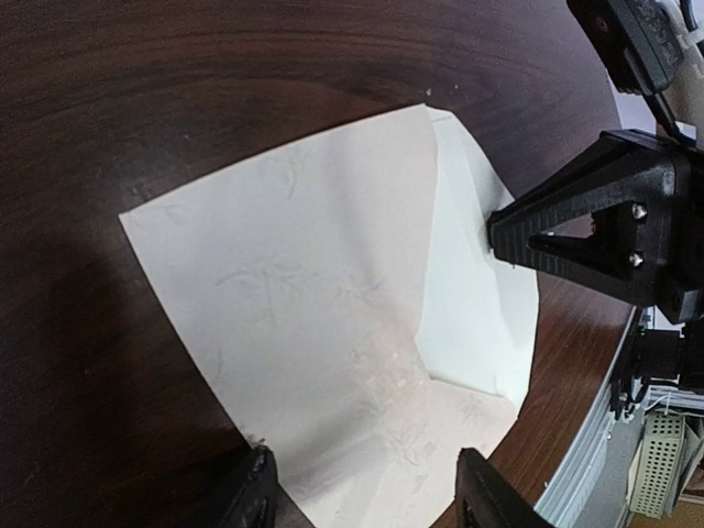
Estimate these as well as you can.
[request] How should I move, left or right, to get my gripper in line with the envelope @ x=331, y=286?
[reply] For the envelope @ x=331, y=286, it's left.
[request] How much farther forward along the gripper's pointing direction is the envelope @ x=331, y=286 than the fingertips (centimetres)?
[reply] 3.4 centimetres forward.
